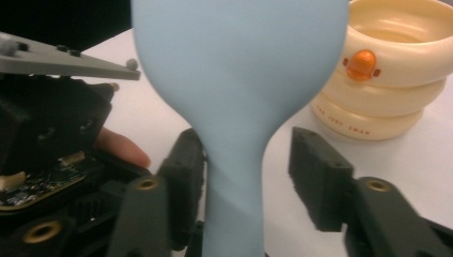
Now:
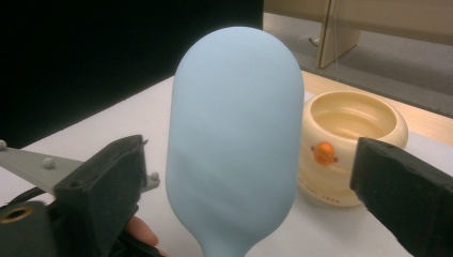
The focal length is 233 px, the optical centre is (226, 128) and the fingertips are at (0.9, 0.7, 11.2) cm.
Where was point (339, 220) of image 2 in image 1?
[365, 155]
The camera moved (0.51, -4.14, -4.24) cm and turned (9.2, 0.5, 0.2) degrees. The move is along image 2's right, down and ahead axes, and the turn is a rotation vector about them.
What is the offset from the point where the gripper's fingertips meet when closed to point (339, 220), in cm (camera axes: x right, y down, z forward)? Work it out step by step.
Match in image 1: (365, 155)
Lens distortion: small
Corrected for the turn = (365, 155) rotated by (-9.2, -0.5, -0.2) degrees = (367, 193)
Disparity in x = 367 - 339 = 28 px
Pixels from centre = 367 - 226 = 141 px
Depth = (focal length * move right - pixels from centre * move ahead) / disparity = (233 * 0.51 - 141 * (-4.24)) / 28 = (118.83 - (-597.84)) / 28 = 716.67 / 28 = 25.6 cm
Right of the camera = (x - centre x) * depth / focal length = (339 - 226) * 25.6 / 233 = 12.4 cm
Down from the camera = (y - centre y) * depth / focal length = (220 - 128) * 25.6 / 233 = 10.1 cm
Offset = (right, down, depth) - fingertips = (12.4, 10.1, 25.6) - (0.9, 0.7, 11.2) = (11.5, 9.4, 14.4) cm
Between the fingers? no
